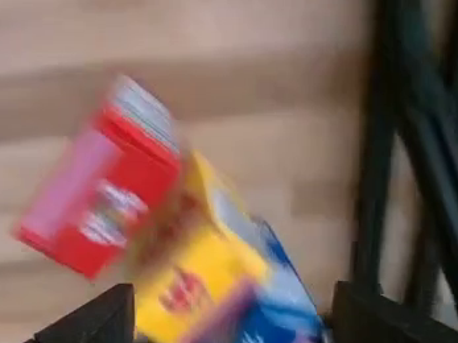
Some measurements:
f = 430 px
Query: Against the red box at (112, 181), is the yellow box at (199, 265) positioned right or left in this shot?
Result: right
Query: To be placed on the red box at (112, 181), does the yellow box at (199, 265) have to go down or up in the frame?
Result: up
